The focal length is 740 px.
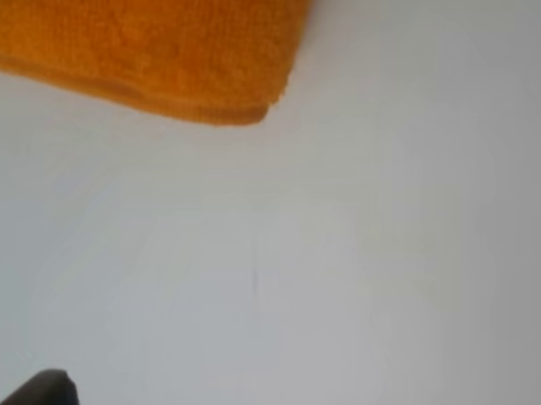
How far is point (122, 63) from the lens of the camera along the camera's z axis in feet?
0.546

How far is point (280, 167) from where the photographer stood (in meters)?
0.204

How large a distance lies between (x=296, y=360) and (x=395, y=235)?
0.057 meters

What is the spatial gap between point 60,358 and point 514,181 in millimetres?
156

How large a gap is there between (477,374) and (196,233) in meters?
0.096

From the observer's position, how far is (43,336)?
0.246 metres

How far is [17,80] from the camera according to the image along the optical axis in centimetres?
20.0

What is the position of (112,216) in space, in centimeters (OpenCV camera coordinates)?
(-4.6, 0.4, 21.9)

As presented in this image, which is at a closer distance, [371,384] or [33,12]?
[33,12]

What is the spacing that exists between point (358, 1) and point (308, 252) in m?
0.073

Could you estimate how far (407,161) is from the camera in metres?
0.196

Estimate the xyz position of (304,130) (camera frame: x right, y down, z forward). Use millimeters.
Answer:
(9, -19, 197)

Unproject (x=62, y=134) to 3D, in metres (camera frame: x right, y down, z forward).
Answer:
(-0.057, -0.019, 0.207)

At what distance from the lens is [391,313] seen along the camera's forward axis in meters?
0.221

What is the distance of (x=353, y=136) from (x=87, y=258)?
0.090 meters

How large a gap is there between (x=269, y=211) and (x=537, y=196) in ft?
0.238

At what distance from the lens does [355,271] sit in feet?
0.709

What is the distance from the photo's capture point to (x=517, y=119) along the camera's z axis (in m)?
0.188

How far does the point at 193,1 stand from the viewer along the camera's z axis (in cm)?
15.7
